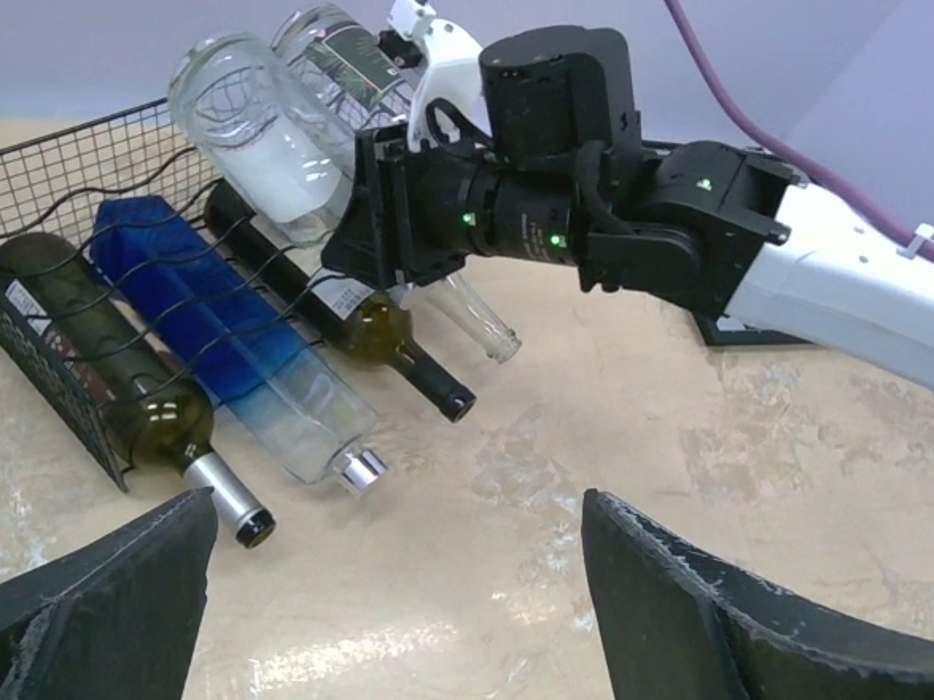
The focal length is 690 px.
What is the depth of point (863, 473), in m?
0.72
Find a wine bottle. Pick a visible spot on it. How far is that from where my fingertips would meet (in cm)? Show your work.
Where the fingertips would meet: at (398, 500), depth ≈ 14.8 cm
Wine bottle: at (361, 322), depth ≈ 55.6 cm
Forward = object depth - fingertip depth = 55.6 - 14.8 = 40.8 cm
Right of the fingertips ≈ -5.2 cm
Down from the fingertips ≈ -7.8 cm
Distance = √(forward² + right² + down²) = √(40.8² + (-5.2)² + (-7.8)²) = 41.9 cm
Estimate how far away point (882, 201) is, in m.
0.89
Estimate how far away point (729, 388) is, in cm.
73.0
